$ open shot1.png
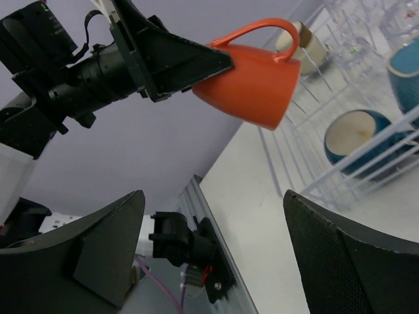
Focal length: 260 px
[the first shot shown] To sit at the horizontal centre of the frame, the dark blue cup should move left.
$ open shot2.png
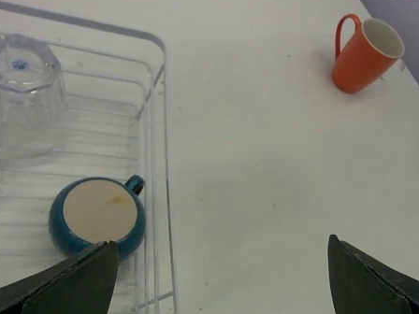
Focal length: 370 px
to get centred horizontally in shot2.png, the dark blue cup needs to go right.
